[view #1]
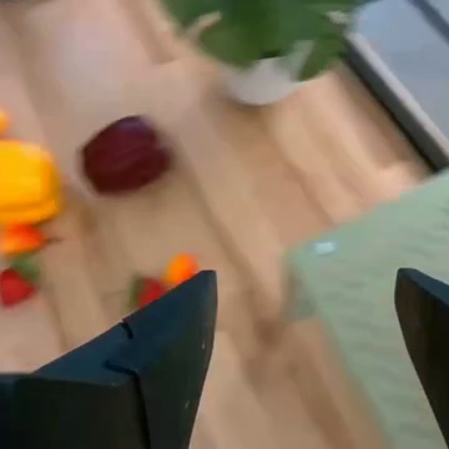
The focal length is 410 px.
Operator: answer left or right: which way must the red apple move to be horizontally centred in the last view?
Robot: right
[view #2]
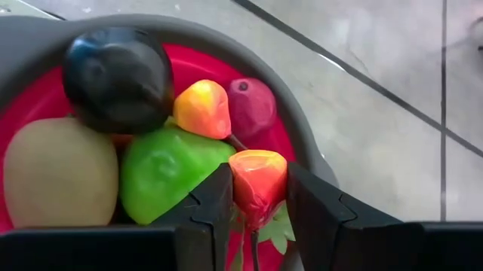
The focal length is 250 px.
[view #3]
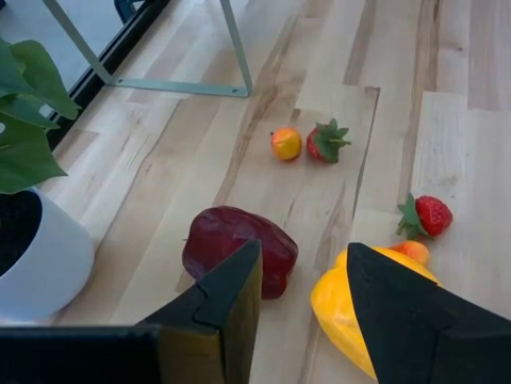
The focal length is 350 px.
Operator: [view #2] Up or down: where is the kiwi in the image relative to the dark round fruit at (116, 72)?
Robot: down
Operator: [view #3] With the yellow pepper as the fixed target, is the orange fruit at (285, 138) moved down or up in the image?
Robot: down
